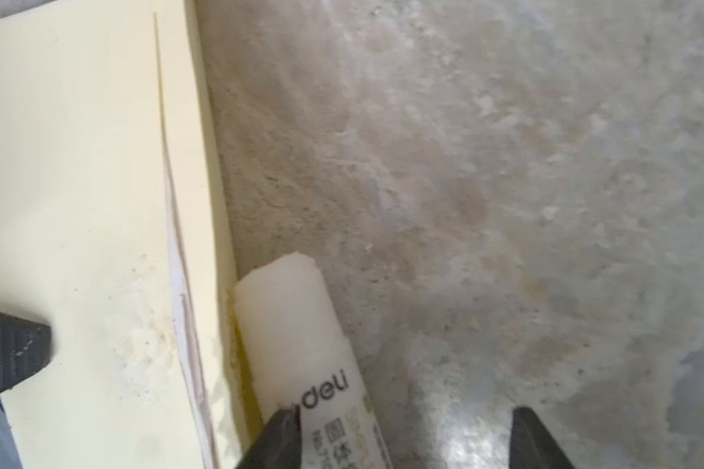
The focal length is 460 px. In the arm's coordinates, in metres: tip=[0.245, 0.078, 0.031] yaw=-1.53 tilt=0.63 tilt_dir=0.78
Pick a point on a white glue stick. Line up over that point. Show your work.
White glue stick: at (296, 345)
Where the gripper would land: (429, 388)
Offset right in the picture ≈ -0.024 m
Offset up in the picture ≈ 0.013 m
Picture right, in the arm's axes = (cos(yaw), sin(yaw)) = (cos(-1.53), sin(-1.53)) = (0.041, -0.999)
Picture up, in the arm's axes = (-sin(yaw), cos(yaw)) = (0.999, 0.041)
Move = offset right × picture right + offset up × picture up = -0.024 × (0.041, -0.999) + 0.013 × (0.999, 0.041) = (0.012, 0.025) m
Target = tip + move = (0.245, 0.078) + (0.012, 0.025) = (0.257, 0.103) m
Distance to move = √(0.012² + 0.025²) = 0.028 m
Already lined up (within 0.02 m)? 0.028 ≥ 0.02, so no
